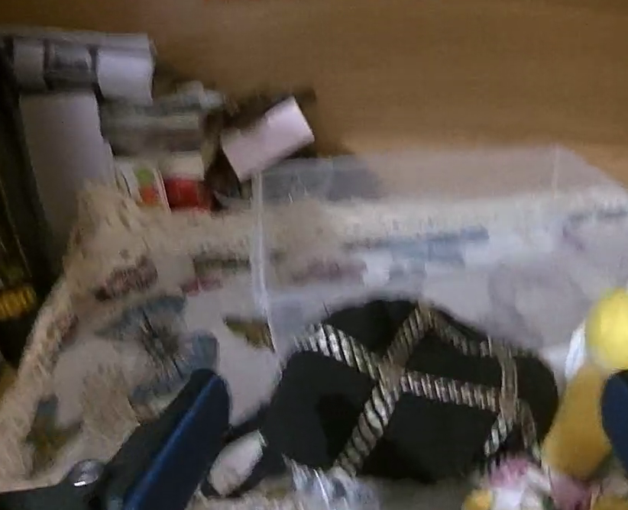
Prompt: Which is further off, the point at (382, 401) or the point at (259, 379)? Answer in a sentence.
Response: The farther one is the point at (259, 379).

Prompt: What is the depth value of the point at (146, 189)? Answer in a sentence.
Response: It's about 33.7 cm away.

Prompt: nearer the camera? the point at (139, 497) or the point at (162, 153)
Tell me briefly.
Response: Going with the point at (139, 497).

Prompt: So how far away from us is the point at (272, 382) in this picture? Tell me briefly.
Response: Around 25.4 cm.

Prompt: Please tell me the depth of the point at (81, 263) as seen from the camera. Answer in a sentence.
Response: I'd say 32.5 cm.

